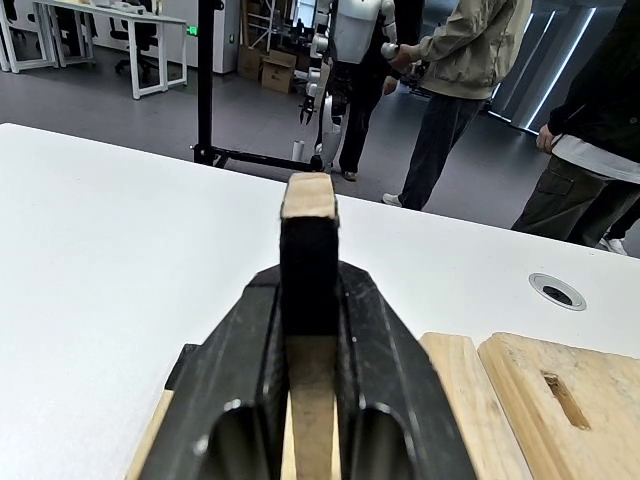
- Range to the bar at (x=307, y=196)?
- It's 7cm away.
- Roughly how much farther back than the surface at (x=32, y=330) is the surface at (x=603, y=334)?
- Roughly 12cm.
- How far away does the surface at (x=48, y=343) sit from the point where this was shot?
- It's about 17cm away.
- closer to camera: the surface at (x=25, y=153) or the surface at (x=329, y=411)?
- The surface at (x=329, y=411) is closest.
